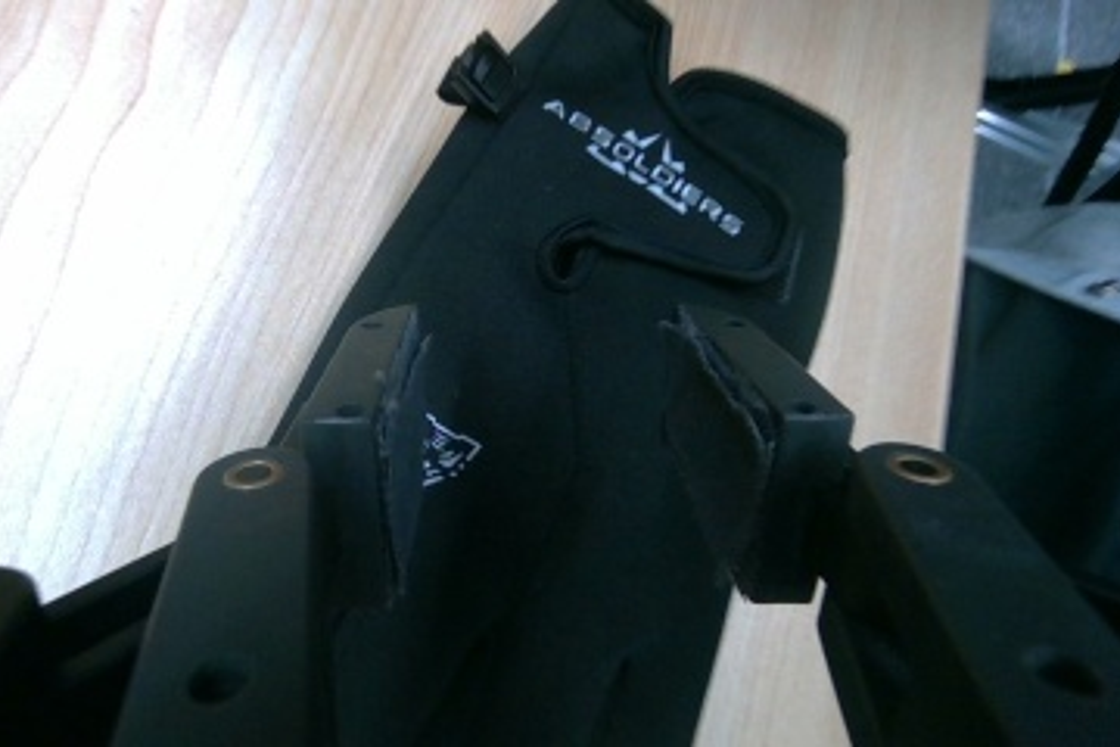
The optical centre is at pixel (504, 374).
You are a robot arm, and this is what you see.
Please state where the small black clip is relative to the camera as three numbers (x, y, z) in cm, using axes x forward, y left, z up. [14.7, 0.6, 6.3]
